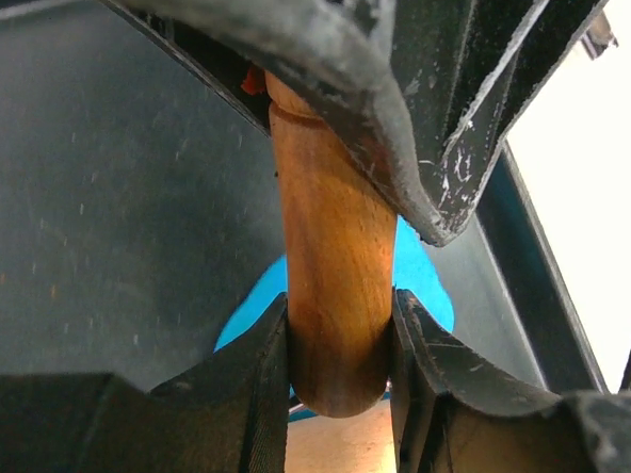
the camera and the spot at x=592, y=249 less than 9 centimeters apart?
nope
the camera and the spot at x=36, y=226 less than 10 centimeters apart?
nope
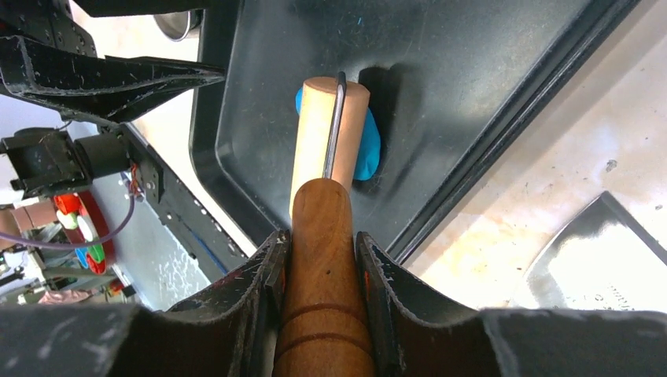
the camera and the spot at x=447, y=59 less than 44 centimeters apart?
yep
the camera and the spot at x=391, y=94 less than 10 centimeters apart?
nope
